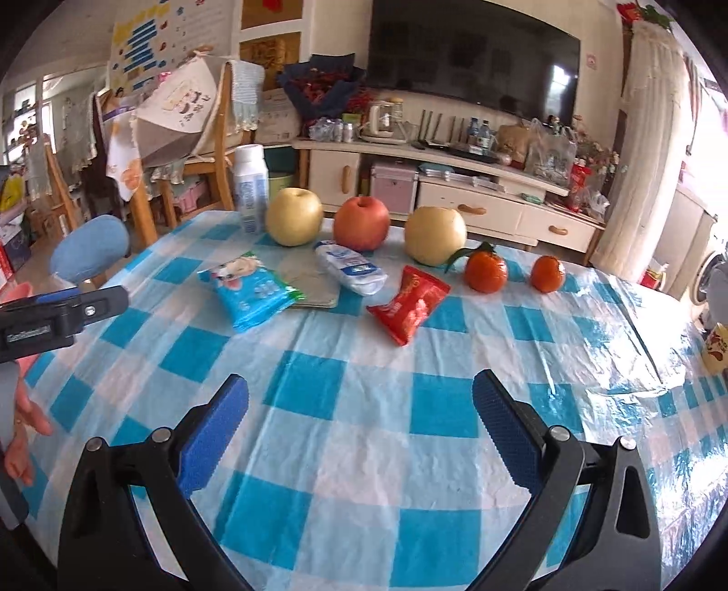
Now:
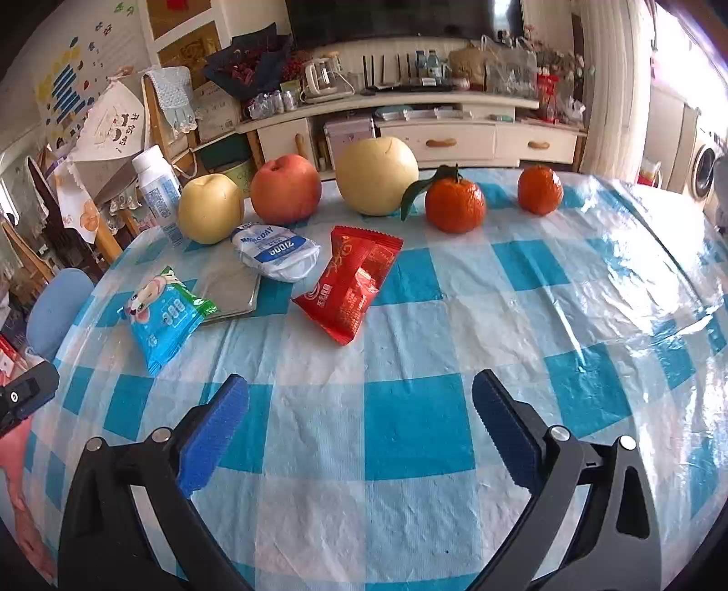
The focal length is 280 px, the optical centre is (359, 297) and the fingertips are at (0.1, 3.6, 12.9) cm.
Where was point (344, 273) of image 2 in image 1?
[410, 299]
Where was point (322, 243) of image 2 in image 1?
[388, 274]
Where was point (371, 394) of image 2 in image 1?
[417, 380]
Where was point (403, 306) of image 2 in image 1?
[441, 331]
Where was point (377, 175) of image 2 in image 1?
[438, 236]
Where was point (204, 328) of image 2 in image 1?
[287, 309]
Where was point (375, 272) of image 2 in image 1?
[429, 304]
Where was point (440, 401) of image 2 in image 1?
[461, 393]
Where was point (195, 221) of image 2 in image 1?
[282, 222]
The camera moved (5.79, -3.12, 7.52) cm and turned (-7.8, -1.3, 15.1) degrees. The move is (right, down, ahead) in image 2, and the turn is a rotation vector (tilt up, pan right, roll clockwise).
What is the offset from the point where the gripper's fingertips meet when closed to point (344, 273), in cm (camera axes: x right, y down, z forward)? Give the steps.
Same point in image 1: (410, 299)
Lens distortion: small
Corrected for the turn = (410, 299) rotated by (7.8, 1.3, -15.1) degrees = (411, 247)
Shift in x = 411 - 344 = 67 px
Pixels from centre = 411 - 359 = 52 px
Depth = (focal length · move right - pixels from centre · move ahead) / shift = (280 · 5.79 - 52 · 7.52) / 67 = (1621.2 - 391.04) / 67 = 1230.16 / 67 = 18.4 cm
Right of the camera = (x - centre x) · depth / focal length = (344 - 359) · 18.4 / 280 = -1.0 cm
Down from the camera = (y - centre y) · depth / focal length = (273 - 297) · 18.4 / 280 = -1.6 cm
Offset = (right, down, depth) - fingertips = (-1.0, -1.6, 18.4) - (0.1, 3.6, 12.9) = (-1.1, -5.2, 5.5) cm
Between the fingers? no
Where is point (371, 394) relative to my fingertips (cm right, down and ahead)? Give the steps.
Same point in image 1: (417, 380)
Lens distortion: small
Corrected for the turn = (417, 380) rotated by (7.8, 1.3, -15.1) degrees = (436, 322)
Shift in y = 322 - 394 = -72 px
Pixels from centre = 322 - 297 = 25 px
Depth = (focal length · move down - pixels from centre · move ahead) / shift = (280 · (-3.12) - 25 · 7.52) / (-72) = (-873.6 - 188) / (-72) = -1061.6 / (-72) = 14.7 cm
Right of the camera ≈ 0.7 cm
Down from the camera ≈ 5.4 cm
Offset = (right, down, depth) - fingertips = (0.7, 5.4, 14.7) - (0.1, 3.6, 12.9) = (0.6, 1.8, 1.8) cm
Between the fingers? no
